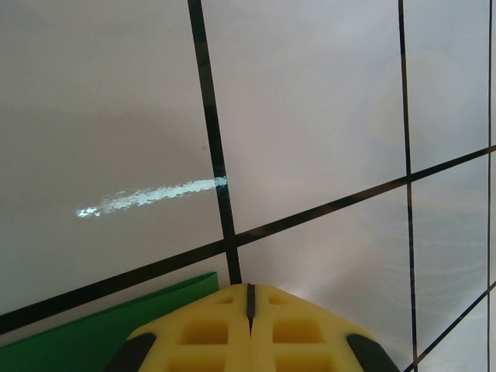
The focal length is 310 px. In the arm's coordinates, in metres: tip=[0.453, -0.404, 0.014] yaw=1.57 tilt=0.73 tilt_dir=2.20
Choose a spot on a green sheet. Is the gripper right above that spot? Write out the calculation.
Green sheet: at (81, 345)
Spot straight below the gripper: (246, 296)
Gap right in the image ≈ -0.046 m
Gap up in the image ≈ -0.001 m
Image right, in the arm's axes = (cos(yaw), sin(yaw)) = (cos(1.57), sin(1.57)) = (0.001, 1.000)
Image up, in the arm's axes = (-sin(yaw), cos(yaw)) = (-1.000, 0.001)
Move = gap right × image right + gap up × image up = -0.046 × (0.001, 1.000) + (-0.001) × (-1.000, 0.001) = (0.001, -0.046) m
Goal = tip + move = (0.453, -0.404) + (0.001, -0.046) = (0.454, -0.450) m
Distance to move = √(0.001² + (-0.046)²) = 0.046 m
Lined up (within 0.02 m)? 0.046 ≥ 0.02, so no
